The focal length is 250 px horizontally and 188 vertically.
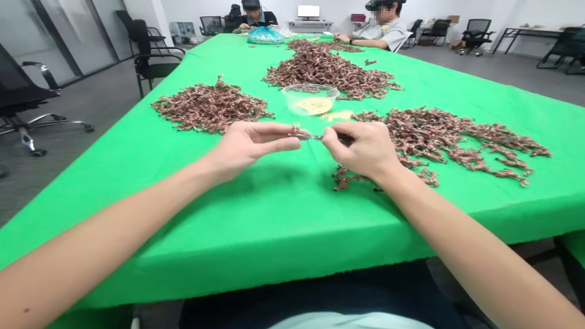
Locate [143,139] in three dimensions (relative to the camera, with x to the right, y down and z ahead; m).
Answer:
(-0.282, -0.063, 0.468)

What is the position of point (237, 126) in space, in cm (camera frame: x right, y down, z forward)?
(-7.3, -6.7, 32.1)

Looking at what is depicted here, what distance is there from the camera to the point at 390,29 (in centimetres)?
157.3

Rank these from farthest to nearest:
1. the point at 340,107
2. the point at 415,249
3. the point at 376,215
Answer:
the point at 340,107 > the point at 415,249 > the point at 376,215

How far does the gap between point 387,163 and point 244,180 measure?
0.20 metres

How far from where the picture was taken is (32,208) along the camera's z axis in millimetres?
342

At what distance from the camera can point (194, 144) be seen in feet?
1.52

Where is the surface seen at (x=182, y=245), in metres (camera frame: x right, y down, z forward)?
(-0.122, 0.117, 0.305)

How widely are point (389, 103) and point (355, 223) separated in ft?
1.61

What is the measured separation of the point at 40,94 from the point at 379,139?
220.4cm

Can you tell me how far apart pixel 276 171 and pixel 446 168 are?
11.00 inches

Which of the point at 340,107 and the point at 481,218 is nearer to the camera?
the point at 481,218

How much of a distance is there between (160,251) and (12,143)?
2120 millimetres

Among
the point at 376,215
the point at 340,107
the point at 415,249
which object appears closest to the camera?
the point at 376,215

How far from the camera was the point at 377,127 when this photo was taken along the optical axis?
0.988ft

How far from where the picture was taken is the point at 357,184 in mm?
371

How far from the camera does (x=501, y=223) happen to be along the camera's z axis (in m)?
0.39

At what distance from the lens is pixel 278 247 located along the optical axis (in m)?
0.32

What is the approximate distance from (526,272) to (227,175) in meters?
0.33

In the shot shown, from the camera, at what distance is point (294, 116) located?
565 mm

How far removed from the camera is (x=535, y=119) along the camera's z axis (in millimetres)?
572
